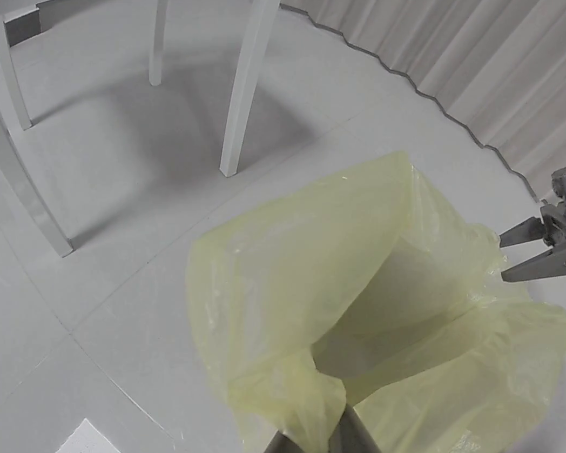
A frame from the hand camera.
[request] distance camera the spot at [105, 41]
[reply] Around 76 cm.
[request] If you measured straight from the spot at [498, 111] to the spot at [125, 252] with a ruler, what would you get?
[reply] ~143 cm
[request] checking depth order, the spot at [125, 252] or the spot at [429, 13] nearer the camera?
[reply] The spot at [125, 252] is closer to the camera.
[request] Estimate depth: the spot at [260, 17].
[reply] 33 cm.
[request] Compute the depth of the spot at [139, 201] in camera coordinates.
[reply] Estimated at 48 cm.
[request] how far past the spot at [238, 132] is the spot at [498, 111], depth-wise
[reply] Around 49 cm, I think.
[request] I'd like to know the distance between the spot at [238, 132] and the spot at [429, 13].
[reply] Looks like 114 cm.
